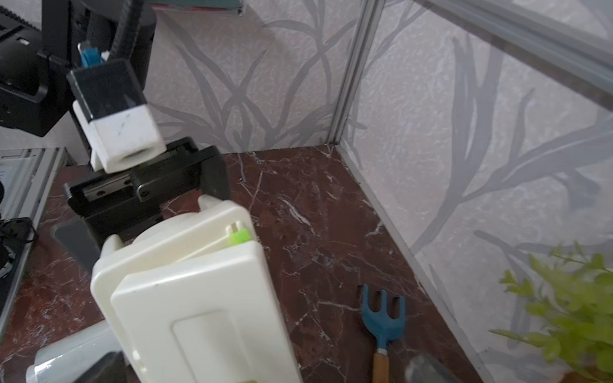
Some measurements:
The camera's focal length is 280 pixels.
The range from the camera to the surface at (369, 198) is 28.5 inches.
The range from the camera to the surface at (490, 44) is 18.7 inches.
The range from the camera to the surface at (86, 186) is 7.3 inches.
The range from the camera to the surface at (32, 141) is 23.2 inches.
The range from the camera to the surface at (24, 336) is 14.1 inches.
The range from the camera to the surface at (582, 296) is 12.0 inches.
